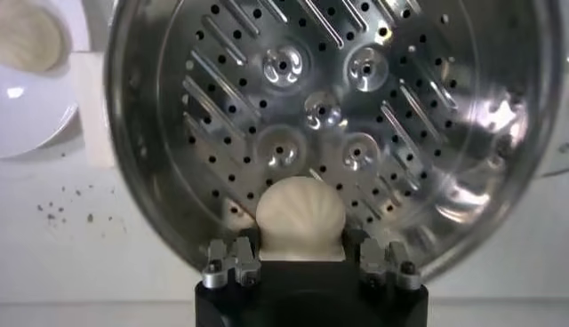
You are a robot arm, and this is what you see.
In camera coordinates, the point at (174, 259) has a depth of 46.2 centimeters.
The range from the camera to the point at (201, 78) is 24.8 centimeters.
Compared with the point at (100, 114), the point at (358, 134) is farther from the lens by 7.5 centimeters.
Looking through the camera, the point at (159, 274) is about 46.9 centimeters away.
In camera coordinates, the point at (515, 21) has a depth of 20.4 centimeters.
